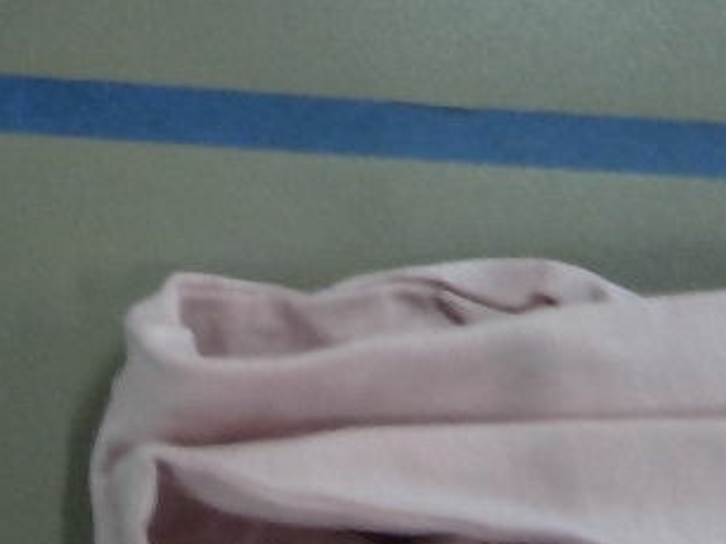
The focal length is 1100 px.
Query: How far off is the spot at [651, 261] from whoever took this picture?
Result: Around 187 mm
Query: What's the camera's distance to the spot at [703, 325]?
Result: Around 178 mm
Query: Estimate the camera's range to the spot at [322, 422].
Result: Around 167 mm
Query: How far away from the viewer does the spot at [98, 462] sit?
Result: Around 163 mm
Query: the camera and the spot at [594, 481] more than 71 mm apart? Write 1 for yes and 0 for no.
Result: 1
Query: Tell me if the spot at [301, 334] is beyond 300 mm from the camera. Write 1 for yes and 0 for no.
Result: 0
